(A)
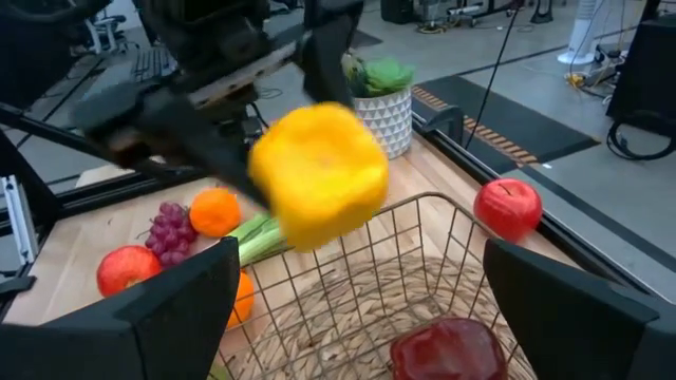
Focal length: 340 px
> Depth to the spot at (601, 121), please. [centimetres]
214 centimeters
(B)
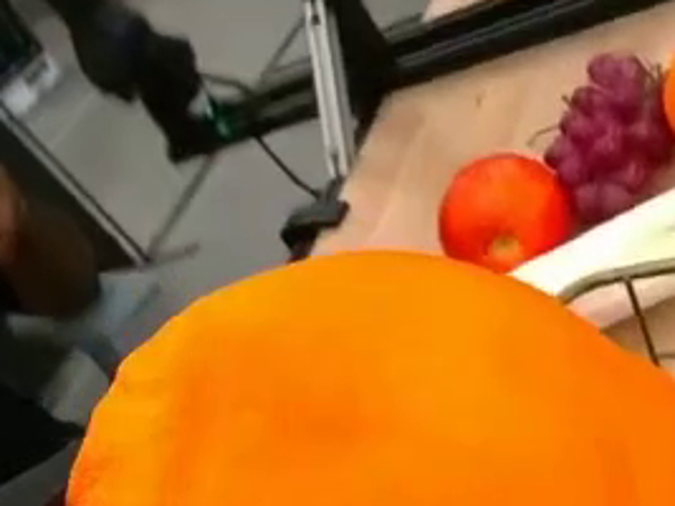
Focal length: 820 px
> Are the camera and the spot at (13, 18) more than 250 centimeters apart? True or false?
true
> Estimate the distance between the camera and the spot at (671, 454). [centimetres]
8 centimeters
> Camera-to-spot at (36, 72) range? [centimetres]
509 centimeters
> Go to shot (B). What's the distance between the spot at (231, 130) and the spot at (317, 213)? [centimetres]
26 centimeters
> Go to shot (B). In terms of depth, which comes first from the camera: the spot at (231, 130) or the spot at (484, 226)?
the spot at (484, 226)
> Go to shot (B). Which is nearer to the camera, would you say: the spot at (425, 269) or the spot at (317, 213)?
the spot at (425, 269)
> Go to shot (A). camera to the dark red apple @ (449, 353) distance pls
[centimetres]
27 centimeters
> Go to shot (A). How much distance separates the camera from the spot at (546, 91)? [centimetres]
260 centimeters
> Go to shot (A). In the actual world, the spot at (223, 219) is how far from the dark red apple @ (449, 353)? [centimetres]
36 centimeters
